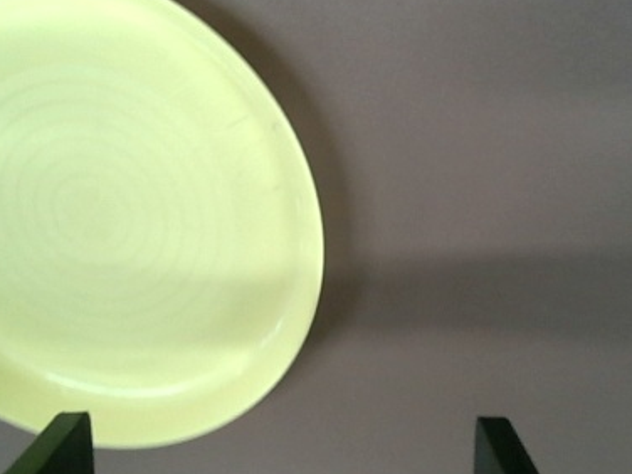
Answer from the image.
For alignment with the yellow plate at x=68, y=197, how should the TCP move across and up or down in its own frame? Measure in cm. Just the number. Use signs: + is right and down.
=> (-8.7, -5.0)
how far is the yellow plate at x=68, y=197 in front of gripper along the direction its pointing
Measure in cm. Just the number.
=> 8.4
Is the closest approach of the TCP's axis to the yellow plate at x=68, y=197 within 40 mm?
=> no
